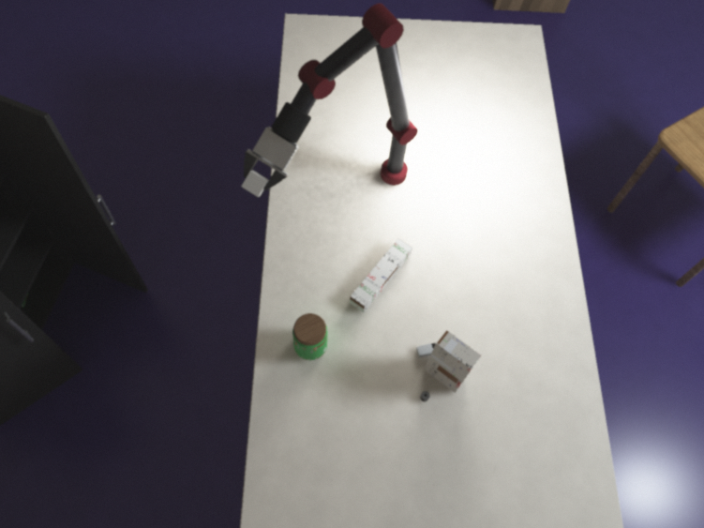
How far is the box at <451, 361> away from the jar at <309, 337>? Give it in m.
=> about 0.31 m
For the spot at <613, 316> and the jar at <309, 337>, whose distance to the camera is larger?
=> the spot at <613, 316>
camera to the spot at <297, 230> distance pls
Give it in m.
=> about 1.64 m
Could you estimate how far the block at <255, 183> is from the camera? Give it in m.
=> about 1.36 m
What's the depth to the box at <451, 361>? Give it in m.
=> about 1.35 m
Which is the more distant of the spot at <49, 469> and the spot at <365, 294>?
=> the spot at <49, 469>
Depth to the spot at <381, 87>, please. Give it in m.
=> about 1.87 m
